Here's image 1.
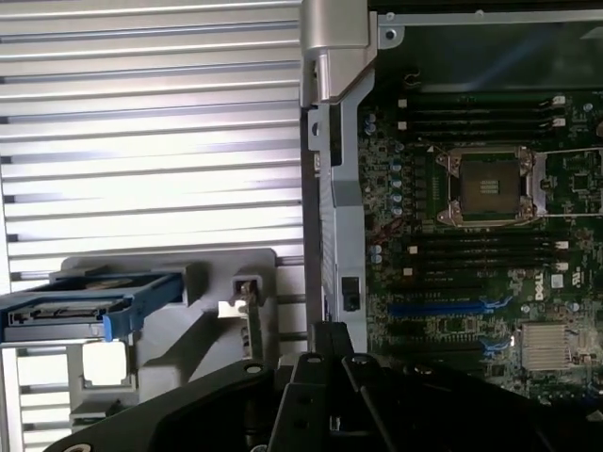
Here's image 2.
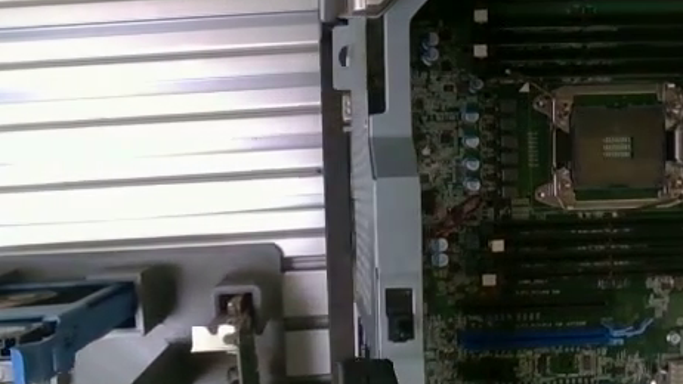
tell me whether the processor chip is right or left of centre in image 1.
Right.
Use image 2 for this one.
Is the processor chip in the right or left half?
Right.
